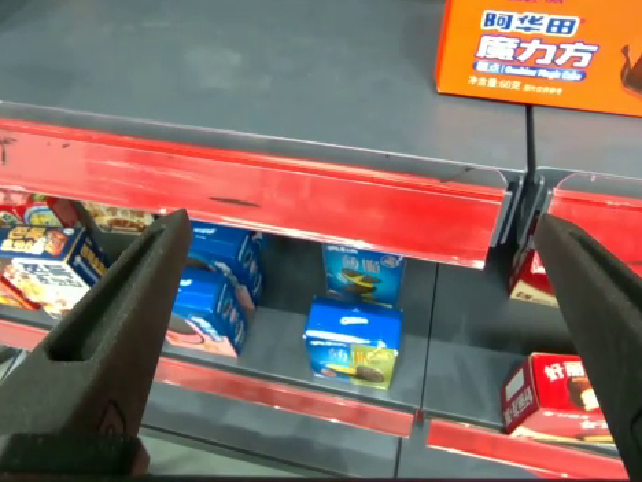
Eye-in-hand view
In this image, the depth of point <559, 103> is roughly 21 cm.
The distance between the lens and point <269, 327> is 61 cm.
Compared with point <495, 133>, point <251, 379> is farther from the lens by 37 cm.
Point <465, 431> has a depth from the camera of 54 cm.
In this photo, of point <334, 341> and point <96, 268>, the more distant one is point <96, 268>.
